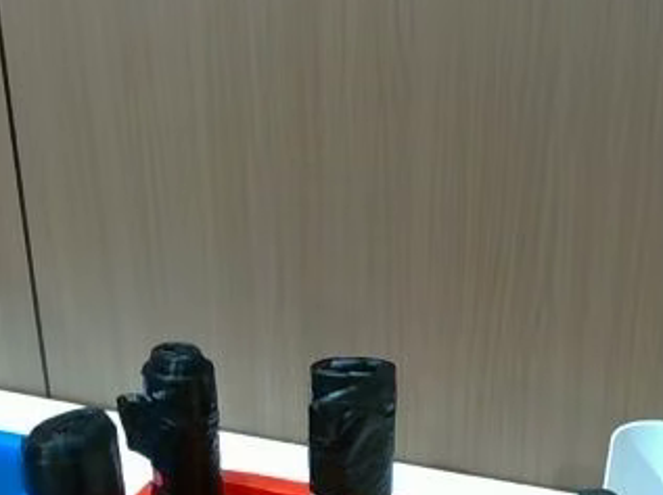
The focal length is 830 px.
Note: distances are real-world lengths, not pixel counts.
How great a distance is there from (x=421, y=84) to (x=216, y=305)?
24.6 centimetres

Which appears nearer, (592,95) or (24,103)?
(592,95)

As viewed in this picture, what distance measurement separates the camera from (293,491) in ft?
1.609

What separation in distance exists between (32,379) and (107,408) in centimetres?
8.0

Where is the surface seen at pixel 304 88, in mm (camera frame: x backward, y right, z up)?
(-594, -18, 113)

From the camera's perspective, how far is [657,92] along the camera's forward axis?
0.508m

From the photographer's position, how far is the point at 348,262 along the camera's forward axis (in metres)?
0.618

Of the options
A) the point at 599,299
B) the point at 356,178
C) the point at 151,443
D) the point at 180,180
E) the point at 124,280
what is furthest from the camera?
the point at 124,280

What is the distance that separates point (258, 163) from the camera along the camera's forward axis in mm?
623

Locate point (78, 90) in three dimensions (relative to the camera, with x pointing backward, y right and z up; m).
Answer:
(-0.662, -0.197, 0.123)

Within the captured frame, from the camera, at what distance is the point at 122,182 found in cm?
67.1

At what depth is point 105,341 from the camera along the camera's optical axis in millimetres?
721

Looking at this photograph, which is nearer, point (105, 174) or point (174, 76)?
point (174, 76)

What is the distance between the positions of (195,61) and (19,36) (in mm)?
155

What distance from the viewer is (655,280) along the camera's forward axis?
21.25 inches

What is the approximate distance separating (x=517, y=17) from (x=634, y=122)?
10.1 cm

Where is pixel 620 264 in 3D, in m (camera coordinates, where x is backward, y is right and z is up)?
(-0.545, 0.196, -0.011)

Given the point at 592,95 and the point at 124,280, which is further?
the point at 124,280

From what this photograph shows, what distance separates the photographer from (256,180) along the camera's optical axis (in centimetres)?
62.7

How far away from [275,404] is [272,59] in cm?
27.5

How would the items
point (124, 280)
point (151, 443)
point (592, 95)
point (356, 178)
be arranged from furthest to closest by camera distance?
point (124, 280), point (356, 178), point (592, 95), point (151, 443)

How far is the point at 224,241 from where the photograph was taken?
0.651 meters

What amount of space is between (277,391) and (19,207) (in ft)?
0.879
